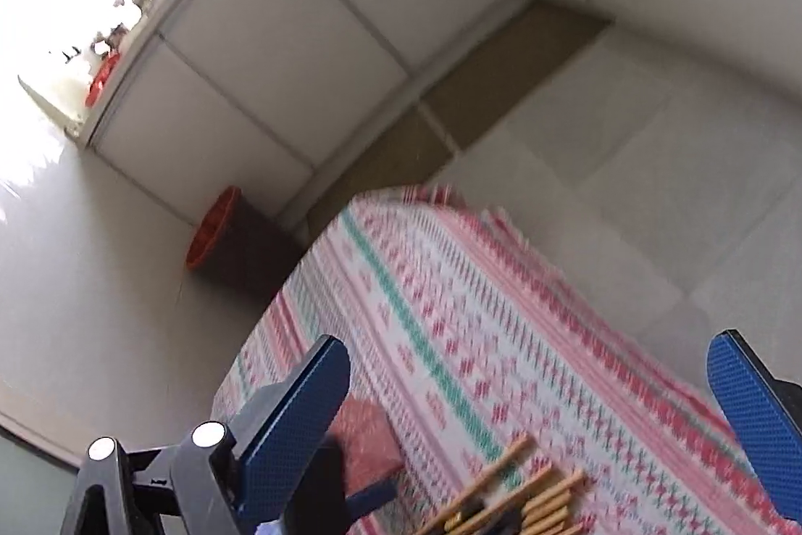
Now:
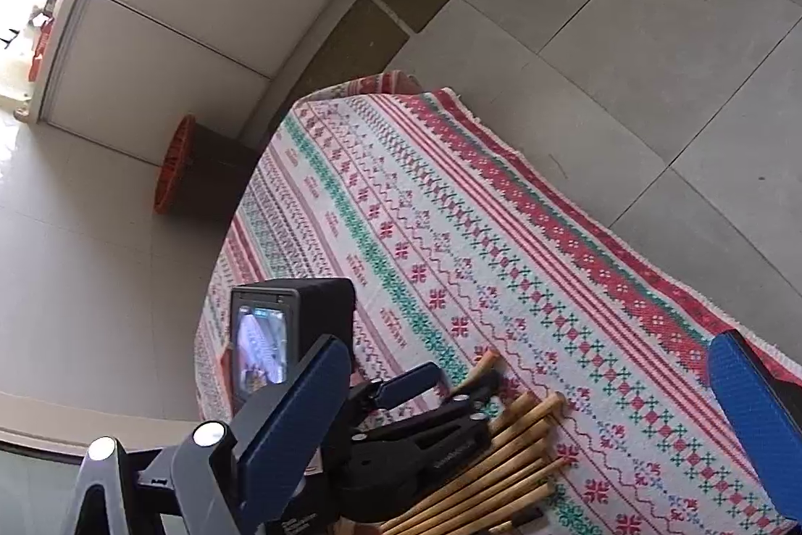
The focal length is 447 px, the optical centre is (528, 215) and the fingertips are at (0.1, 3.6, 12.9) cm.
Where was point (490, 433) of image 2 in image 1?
[517, 503]
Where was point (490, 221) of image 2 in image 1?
[535, 329]
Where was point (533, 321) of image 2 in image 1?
[566, 412]
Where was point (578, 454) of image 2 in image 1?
[595, 521]
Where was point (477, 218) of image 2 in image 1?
[524, 325]
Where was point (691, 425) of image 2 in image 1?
[693, 497]
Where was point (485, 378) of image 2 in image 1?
[517, 457]
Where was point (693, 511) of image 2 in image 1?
out of view
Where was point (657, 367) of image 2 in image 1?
[667, 451]
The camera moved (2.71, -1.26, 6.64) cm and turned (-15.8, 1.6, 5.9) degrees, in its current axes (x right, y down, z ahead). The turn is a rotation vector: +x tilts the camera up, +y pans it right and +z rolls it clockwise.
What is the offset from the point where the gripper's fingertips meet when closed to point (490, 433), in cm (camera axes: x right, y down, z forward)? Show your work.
Match in image 1: (517, 503)
Lens distortion: too large to triangulate
Depth ≈ 21.7 cm
Right of the camera ≈ -2.0 cm
Down from the camera ≈ 11.6 cm
Offset = (right, down, depth) − fingertips = (-2.0, 11.6, 21.7) − (0.1, 3.6, 12.9) = (-2.1, 8.0, 8.8) cm
If I closed now, would that point be between the fingertips? no
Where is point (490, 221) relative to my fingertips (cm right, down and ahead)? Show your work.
Match in image 1: (535, 329)
Lens distortion: small
Without the rotation = (535, 329) rotated by (15.8, -1.6, -5.9) degrees = (528, 203)
Shift in x = 528 − 490 = 38 px
Pixels from centre = 528 − 528 = 0 px
Depth = (focal length × move right − pixels from centre × move ahead) ÷ shift = (447 × 2.71 − 0 × 6.64) ÷ 38 = (1211.37 − 0) ÷ 38 = 1211.37 ÷ 38 = 31.9 cm
Right of the camera = (x − centre x) × depth ÷ focal length = (490 − 528) × 31.9 ÷ 447 = -2.7 cm
Down from the camera = (y − centre y) × depth ÷ focal length = (221 − 215) × 31.9 ÷ 447 = 0.4 cm
Offset = (right, down, depth) − fingertips = (-2.7, 0.4, 31.9) − (0.1, 3.6, 12.9) = (-2.8, -3.2, 19.0) cm
If I closed now, would that point be between the fingertips? no
